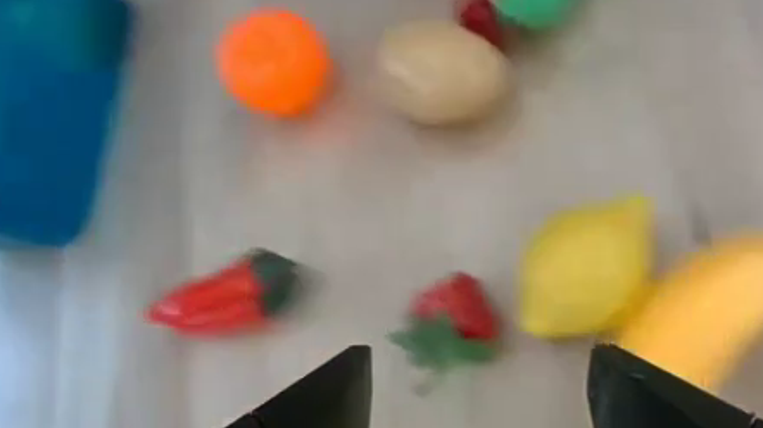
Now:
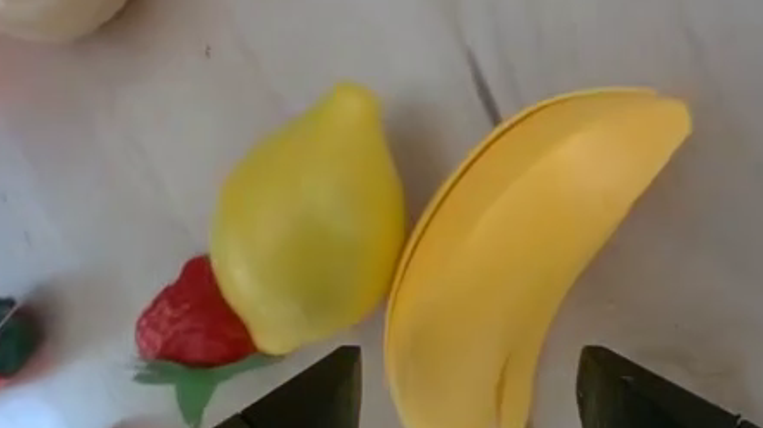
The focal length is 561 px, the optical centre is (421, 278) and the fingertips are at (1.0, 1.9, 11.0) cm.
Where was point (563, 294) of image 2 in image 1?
[746, 346]
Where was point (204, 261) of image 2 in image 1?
[466, 275]
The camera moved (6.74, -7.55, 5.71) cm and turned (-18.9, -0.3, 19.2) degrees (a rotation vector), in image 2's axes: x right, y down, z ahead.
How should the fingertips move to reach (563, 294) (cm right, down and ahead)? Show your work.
Same point in image 1: (746, 346)
Lens distortion: small
With the camera's turn undone = (746, 346) rotated by (18.9, 0.3, -19.2) degrees = (738, 44)
Disparity in y = 44 − 294 = -250 px
Pixels from centre = 44 − 278 = -234 px
Depth = (focal length × move down − pixels from centre × move ahead) ÷ disparity = (561 × (-7.55) − (-234) × 5.71) ÷ (-250) = (-4235.55 − (-1336.14)) ÷ (-250) = -2899.41 ÷ (-250) = 11.6 cm
Right of the camera = (x − centre x) × depth ÷ focal length = (563 − 421) × 11.6 ÷ 561 = 2.9 cm
Down from the camera = (y − centre y) × depth ÷ focal length = (294 − 278) × 11.6 ÷ 561 = 0.3 cm
From the fingertips = (right, down, depth) − fingertips = (2.9, 0.3, 11.6) − (1.0, 1.9, 11.0) = (1.9, -1.6, 0.6) cm
If I closed now, would that point be between the fingertips? maybe
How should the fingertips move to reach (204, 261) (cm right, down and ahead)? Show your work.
Same point in image 1: (466, 275)
Lens distortion: small
With the camera's turn undone = (466, 275) rotated by (18.9, 0.3, -19.2) degrees = (436, 70)
Disparity in x = 436 − 204 = 232 px
Pixels from centre = 436 − 421 = 15 px
Depth = (focal length × move right − pixels from centre × move ahead) ÷ disparity = (561 × 6.74 − 15 × 5.71) ÷ 232 = (3781.14 − 85.65) ÷ 232 = 3695.49 ÷ 232 = 15.9 cm
Right of the camera = (x − centre x) × depth ÷ focal length = (204 − 421) × 15.9 ÷ 561 = -6.2 cm
Down from the camera = (y − centre y) × depth ÷ focal length = (261 − 278) × 15.9 ÷ 561 = -0.5 cm
From the fingertips = (right, down, depth) − fingertips = (-6.2, -0.5, 15.9) − (1.0, 1.9, 11.0) = (-7.2, -2.4, 4.9) cm
If I closed now, would that point be between the fingertips? no
